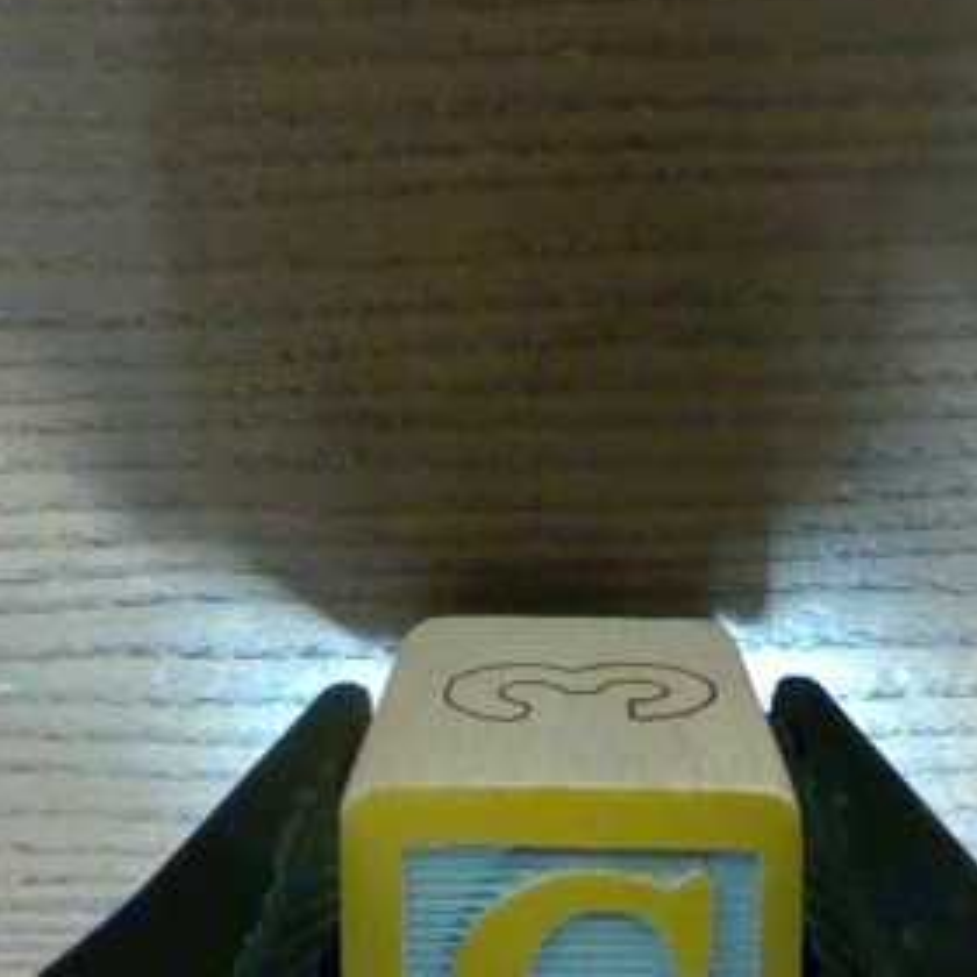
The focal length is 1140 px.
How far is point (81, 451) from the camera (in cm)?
10.0
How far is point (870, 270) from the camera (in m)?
0.095
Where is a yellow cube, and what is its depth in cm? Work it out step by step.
Location: (567, 814)
Endpoints: (347, 797), (793, 797)
Apparent span = 793 - 347 = 446 px
Real span ≈ 3.0 cm
Distance = focal length · real span / apparent span = 1140 · 3.0 / 446 = 7.7 cm
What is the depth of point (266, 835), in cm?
6.8
